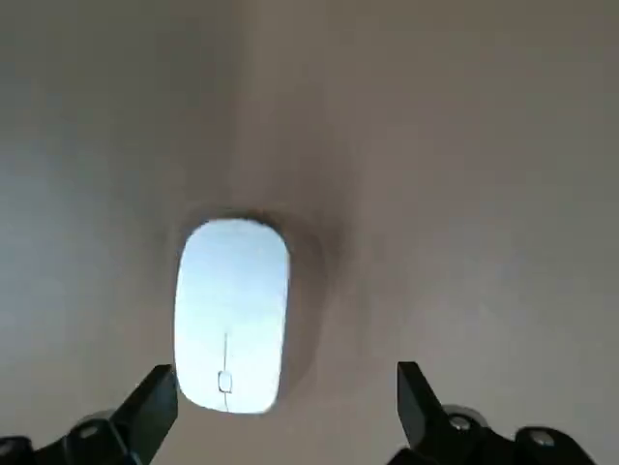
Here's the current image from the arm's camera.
The spot at [419, 29] lies at a distance from the white oval mouse @ [232, 315] of about 166 mm.
The range from the camera to the white oval mouse @ [232, 315] is 180 mm.
The depth of the spot at [581, 345] is 203 mm.
In this image, the depth of the spot at [220, 219] is roughly 201 mm.
Seen from the camera, the spot at [419, 29] lies at a depth of 182 mm.
Seen from the camera, the spot at [15, 125] lies at a depth of 199 mm.
